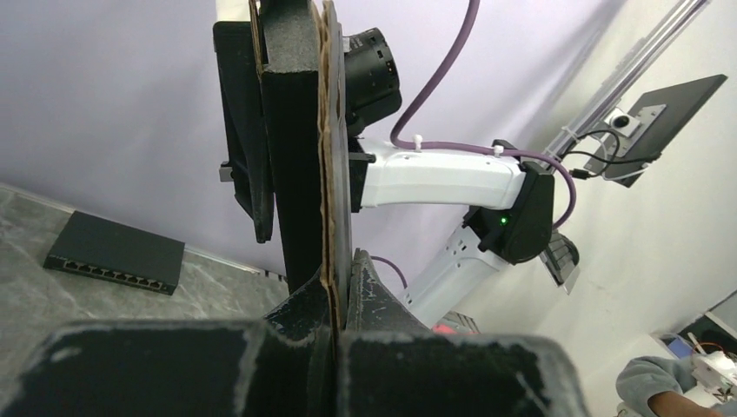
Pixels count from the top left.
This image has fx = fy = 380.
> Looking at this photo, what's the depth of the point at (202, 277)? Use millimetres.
625 mm
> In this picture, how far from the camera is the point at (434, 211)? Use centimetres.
82 cm
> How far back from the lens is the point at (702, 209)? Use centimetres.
140 cm
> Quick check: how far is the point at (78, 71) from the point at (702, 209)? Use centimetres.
189 cm
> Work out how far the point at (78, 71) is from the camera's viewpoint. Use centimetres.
52 cm
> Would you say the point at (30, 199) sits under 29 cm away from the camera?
No
